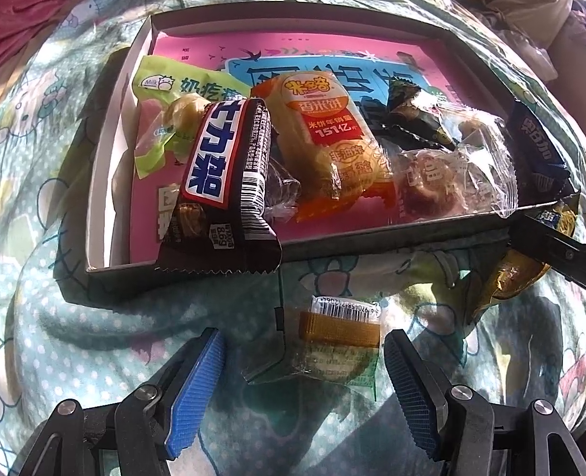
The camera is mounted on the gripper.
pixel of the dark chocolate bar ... (222, 177)
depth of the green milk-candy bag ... 14.8 cm.
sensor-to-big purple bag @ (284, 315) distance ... Not in frame.
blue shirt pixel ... Not visible.
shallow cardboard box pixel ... (410, 235)
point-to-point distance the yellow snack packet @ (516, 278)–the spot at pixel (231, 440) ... 15.8 cm.
